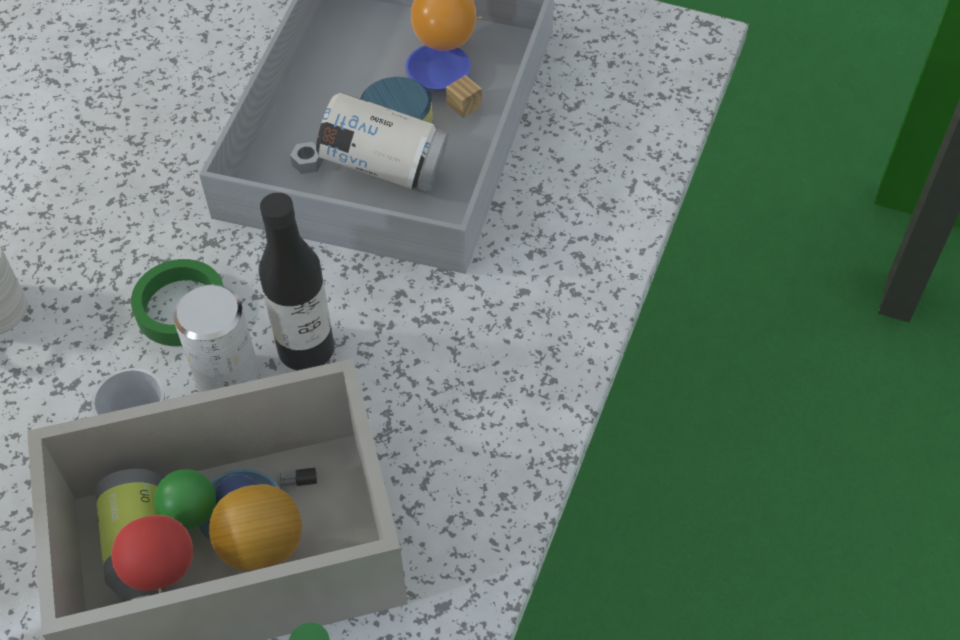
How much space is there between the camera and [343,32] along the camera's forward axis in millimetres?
1641

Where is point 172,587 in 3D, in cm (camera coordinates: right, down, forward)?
(-28.6, 24.9, 120.8)

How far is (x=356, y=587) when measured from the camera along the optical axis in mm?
1142

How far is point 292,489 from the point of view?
49.85 inches

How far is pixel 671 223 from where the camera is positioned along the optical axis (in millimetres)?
1465

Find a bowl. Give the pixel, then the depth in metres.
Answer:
(437,67), 1.598 metres

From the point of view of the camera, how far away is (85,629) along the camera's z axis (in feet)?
3.513

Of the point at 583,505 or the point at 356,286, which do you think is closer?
the point at 356,286

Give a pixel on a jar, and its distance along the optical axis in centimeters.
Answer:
[381,142], 142.7 centimeters

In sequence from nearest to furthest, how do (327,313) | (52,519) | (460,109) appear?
(52,519) → (327,313) → (460,109)

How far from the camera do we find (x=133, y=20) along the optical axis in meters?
1.661

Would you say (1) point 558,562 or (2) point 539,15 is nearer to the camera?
(2) point 539,15

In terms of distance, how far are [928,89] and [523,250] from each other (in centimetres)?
97.4

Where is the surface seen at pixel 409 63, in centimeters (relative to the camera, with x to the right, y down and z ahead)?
(-8.6, -31.3, 158.5)

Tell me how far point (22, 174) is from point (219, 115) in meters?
0.238

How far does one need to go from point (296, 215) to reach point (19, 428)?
1.192 ft

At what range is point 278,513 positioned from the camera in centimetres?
115.1

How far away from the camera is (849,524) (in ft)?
6.438

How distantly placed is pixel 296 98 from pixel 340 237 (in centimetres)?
23.9
